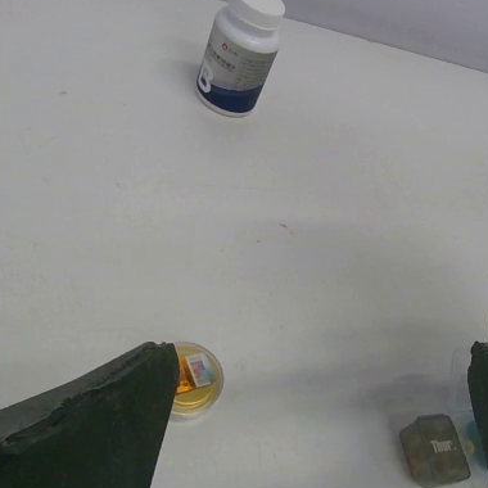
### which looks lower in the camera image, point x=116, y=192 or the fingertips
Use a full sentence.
The fingertips are lower in the camera image.

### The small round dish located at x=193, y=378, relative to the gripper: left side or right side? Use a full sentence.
Relative to my fingers, the small round dish is on my left.

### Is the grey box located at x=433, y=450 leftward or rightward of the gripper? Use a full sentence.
The grey box is positioned to the gripper's right.

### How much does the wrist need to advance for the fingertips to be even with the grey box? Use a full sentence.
The remaining forward travel before the fingers are even with the grey box is 3 cm.

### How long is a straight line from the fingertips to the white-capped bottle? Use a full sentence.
The white-capped bottle lies roughly 29 cm from the fingertips.

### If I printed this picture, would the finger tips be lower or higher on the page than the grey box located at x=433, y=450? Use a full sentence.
The finger tips are higher in the picture.

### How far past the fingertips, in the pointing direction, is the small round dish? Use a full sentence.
The fingertips would come level with the small round dish after a forward move of 5 cm.

